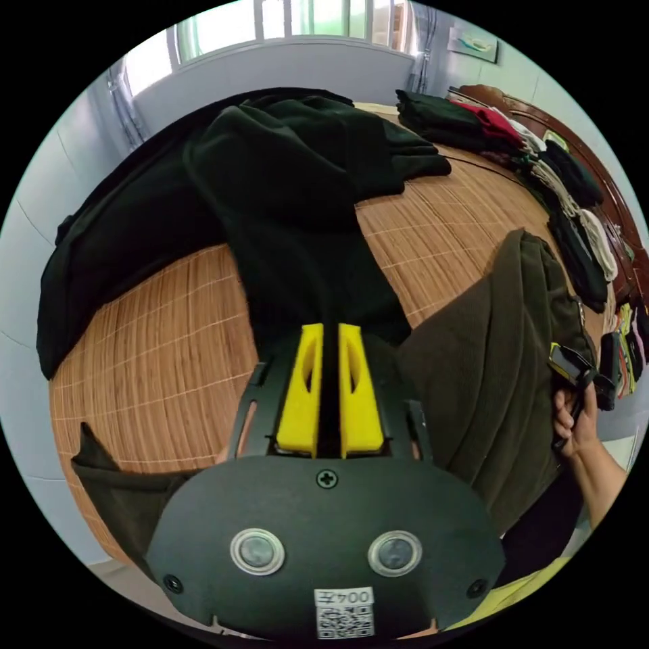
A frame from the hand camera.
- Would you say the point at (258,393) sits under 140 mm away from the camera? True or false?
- true
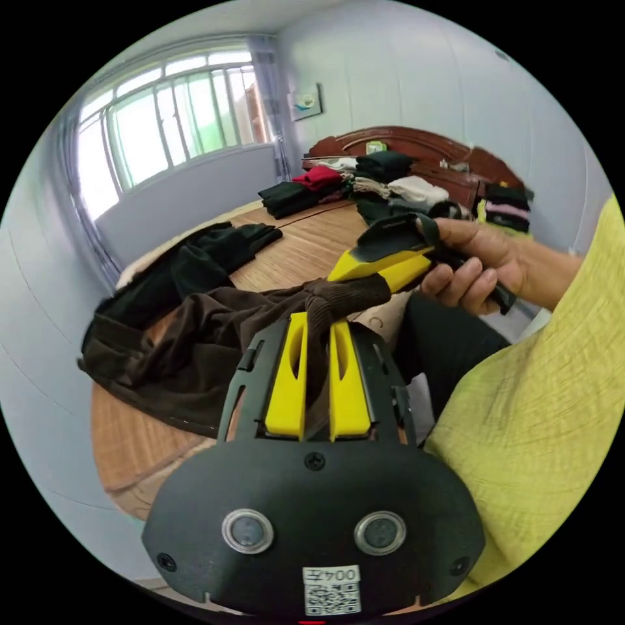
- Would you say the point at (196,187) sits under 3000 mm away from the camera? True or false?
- true
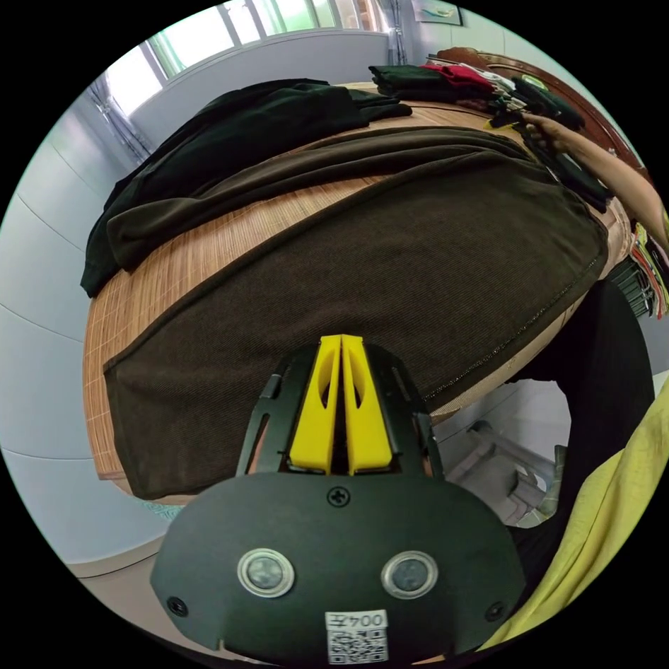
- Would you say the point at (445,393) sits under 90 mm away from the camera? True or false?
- false
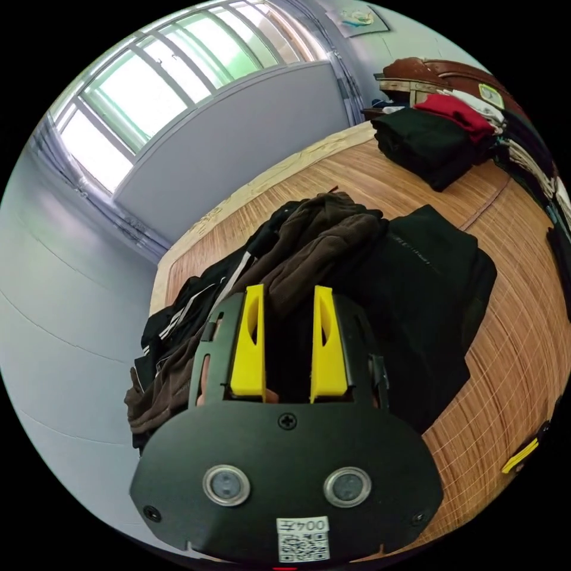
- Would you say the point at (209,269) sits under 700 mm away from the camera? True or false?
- true
